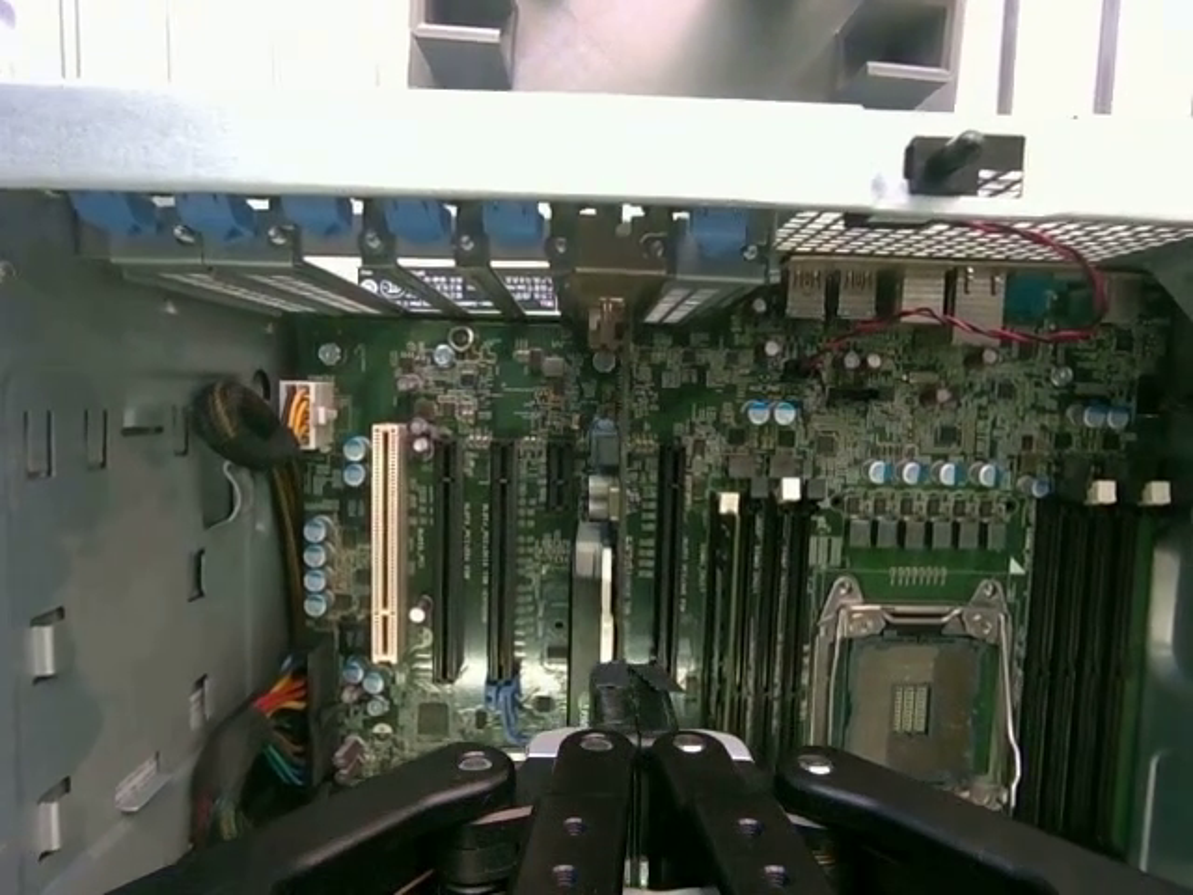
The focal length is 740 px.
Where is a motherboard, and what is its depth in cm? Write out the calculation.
Pixel: (772, 502)
Opposite edges: (308, 524), (1144, 550)
Apparent span = √((1144 − 308)² + (550 − 524)²) = 836 px
True span ≈ 31.4 cm
Distance from the camera = focal length × true span / apparent span = 740 × 31.4 / 836 = 27.8 cm
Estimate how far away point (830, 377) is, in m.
0.269
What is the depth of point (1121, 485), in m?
0.262
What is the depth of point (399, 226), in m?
0.148
